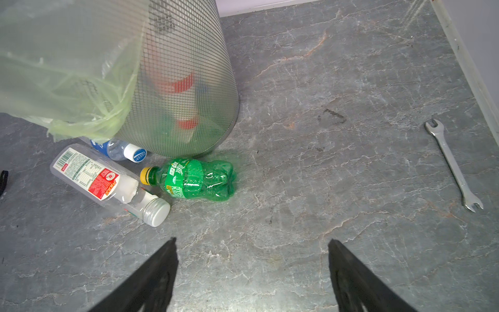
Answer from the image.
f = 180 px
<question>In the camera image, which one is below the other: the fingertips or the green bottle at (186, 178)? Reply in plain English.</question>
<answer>In the camera image, the fingertips are below the green bottle at (186, 178).</answer>
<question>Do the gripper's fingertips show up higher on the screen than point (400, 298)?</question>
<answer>Yes.</answer>
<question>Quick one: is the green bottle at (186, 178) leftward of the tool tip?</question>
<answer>Yes</answer>
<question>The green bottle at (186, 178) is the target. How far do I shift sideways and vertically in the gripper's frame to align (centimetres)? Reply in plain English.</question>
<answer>To line the gripper up with the green bottle at (186, 178) in its own frame, it should move 10.5 cm left and 6.4 cm down.</answer>
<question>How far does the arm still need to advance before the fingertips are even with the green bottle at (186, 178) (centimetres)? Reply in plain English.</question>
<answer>To be level with the green bottle at (186, 178), the gripper must still advance 15.9 cm.</answer>
